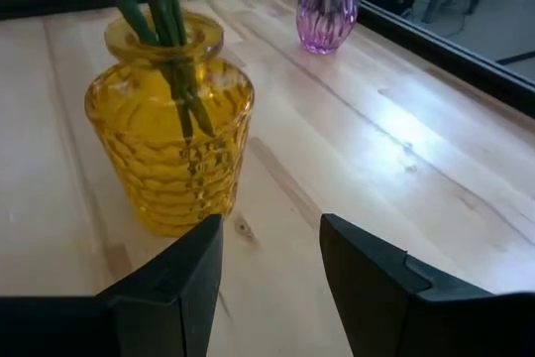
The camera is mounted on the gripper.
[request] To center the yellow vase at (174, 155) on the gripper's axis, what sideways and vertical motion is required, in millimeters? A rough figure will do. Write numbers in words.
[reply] forty millimetres to the left, nineteen millimetres up
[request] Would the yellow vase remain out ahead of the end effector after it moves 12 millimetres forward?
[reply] yes
